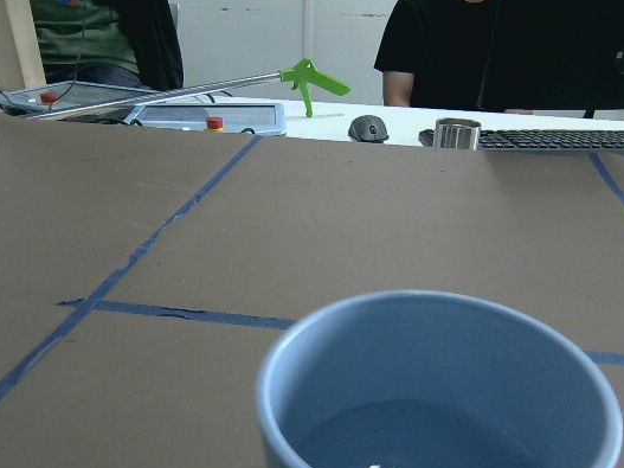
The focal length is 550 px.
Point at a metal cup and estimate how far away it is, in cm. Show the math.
Location: (458, 133)
Endpoints: (434, 132), (479, 135)
Size in pixels = √((479 - 434)² + (135 - 132)²) = 45 px
Actual size ≈ 5.6 cm
Distance = focal length · actual size / size in pixels = 550 · 5.6 / 45 = 68.4 cm
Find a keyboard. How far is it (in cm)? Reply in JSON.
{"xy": [548, 138], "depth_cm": 103.8}
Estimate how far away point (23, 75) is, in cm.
131.0
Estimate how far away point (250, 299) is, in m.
0.35
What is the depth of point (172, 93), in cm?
108.8
